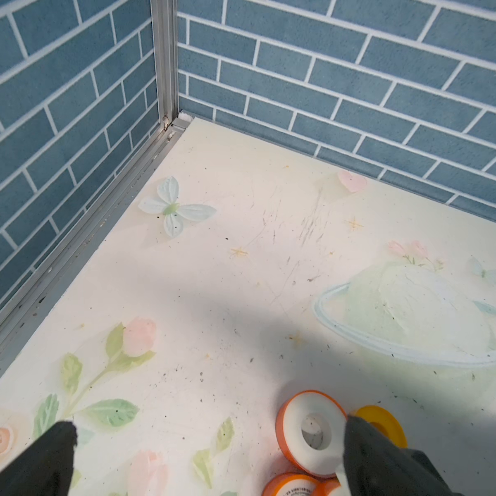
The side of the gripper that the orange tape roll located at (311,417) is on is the right.
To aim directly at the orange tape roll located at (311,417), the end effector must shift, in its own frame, down.
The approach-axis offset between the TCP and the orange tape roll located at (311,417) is 13.9 cm.
